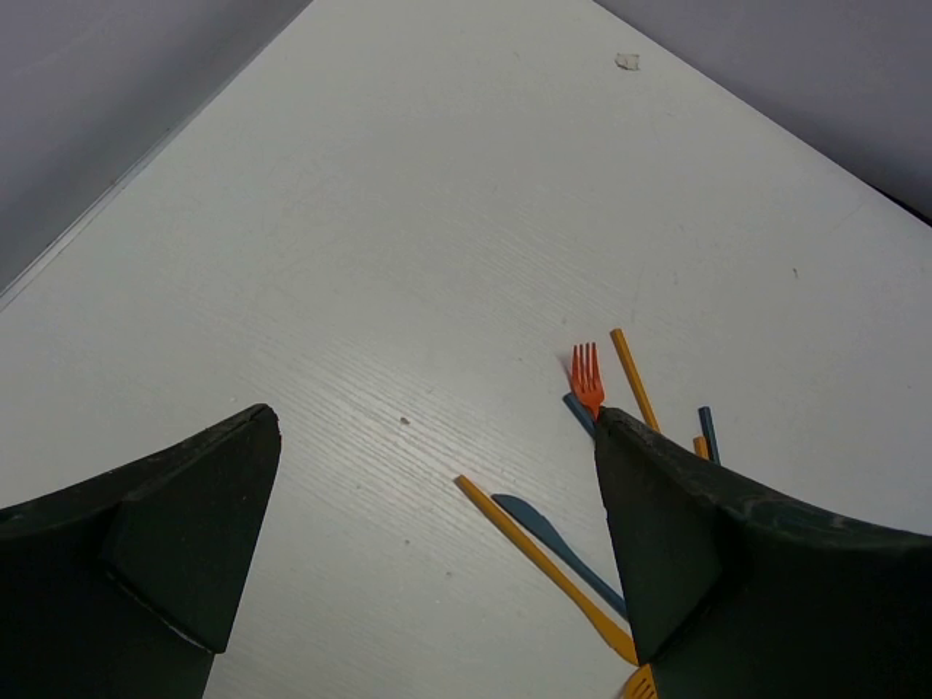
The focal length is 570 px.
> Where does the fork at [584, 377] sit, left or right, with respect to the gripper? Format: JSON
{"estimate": "right"}
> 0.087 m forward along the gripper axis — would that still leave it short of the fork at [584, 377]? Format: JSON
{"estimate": true}
